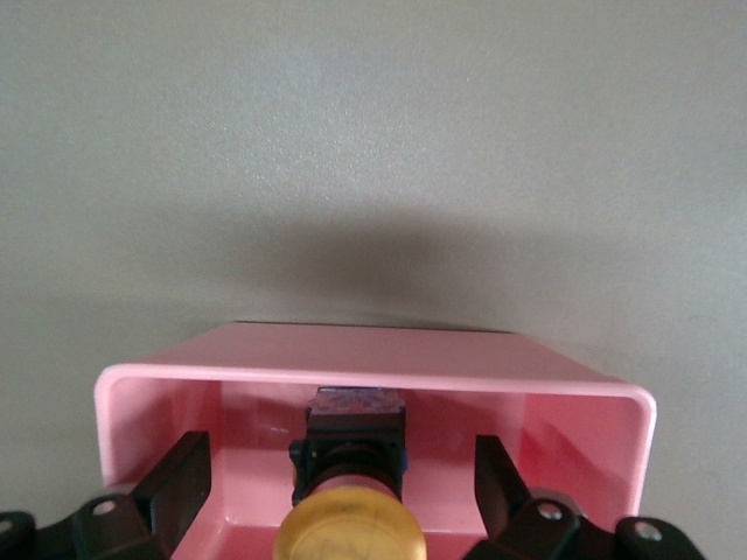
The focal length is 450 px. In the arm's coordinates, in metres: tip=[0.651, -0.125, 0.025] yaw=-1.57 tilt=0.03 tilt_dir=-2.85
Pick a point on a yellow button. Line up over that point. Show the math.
Yellow button: at (348, 522)
Spot straight below the gripper: (350, 410)
Offset right in the picture ≈ 0.004 m
Offset up in the picture ≈ 0.011 m (as if seen from straight overhead; perspective puts the point's pixel below the landing spot)
Picture right, in the arm's axes = (cos(yaw), sin(yaw)) = (cos(-1.57), sin(-1.57)) = (0.001, -1.000)
Picture up, in the arm's axes = (-sin(yaw), cos(yaw)) = (1.000, 0.001)
Move = offset right × picture right + offset up × picture up = 0.004 × (0.001, -1.000) + 0.011 × (1.000, 0.001) = (0.011, -0.004) m
Goal = tip + move = (0.651, -0.125) + (0.011, -0.004) = (0.662, -0.129) m
Distance to move = √(0.011² + (-0.004)²) = 0.012 m
Lined up before the move (within 0.02 m)? 0.012 < 0.02, so yes
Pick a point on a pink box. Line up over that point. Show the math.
Pink box: at (574, 426)
Spot straight below the gripper: (350, 410)
Offset right in the picture ≈ 0.080 m
Offset up in the picture ≈ 0.010 m (as if seen from straight overhead; perspective puts the point's pixel below the landing spot)
Picture right, in the arm's axes = (cos(yaw), sin(yaw)) = (cos(-1.57), sin(-1.57)) = (0.001, -1.000)
Picture up, in the arm's axes = (-sin(yaw), cos(yaw)) = (1.000, 0.001)
Move = offset right × picture right + offset up × picture up = 0.080 × (0.001, -1.000) + 0.010 × (1.000, 0.001) = (0.010, -0.080) m
Goal = tip + move = (0.651, -0.125) + (0.010, -0.080) = (0.661, -0.205) m
Distance to move = √(0.010² + (-0.080)²) = 0.081 m
Lined up before the move (within 0.02 m)? 0.081 ≥ 0.02, so no
